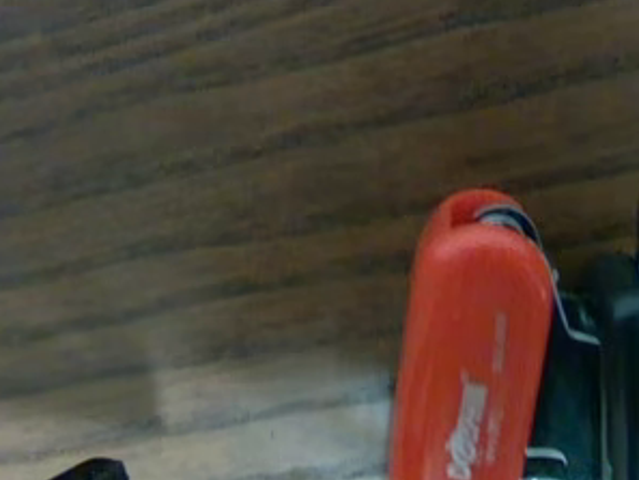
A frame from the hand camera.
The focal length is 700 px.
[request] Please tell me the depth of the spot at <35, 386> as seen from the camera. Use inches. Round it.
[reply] 5
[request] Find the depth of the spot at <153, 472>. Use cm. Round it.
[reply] 12
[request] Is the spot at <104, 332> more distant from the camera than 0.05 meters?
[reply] Yep
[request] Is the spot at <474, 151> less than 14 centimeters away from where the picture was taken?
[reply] Yep
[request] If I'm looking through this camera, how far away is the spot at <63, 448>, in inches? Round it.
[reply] 5
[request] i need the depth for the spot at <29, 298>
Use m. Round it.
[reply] 0.11
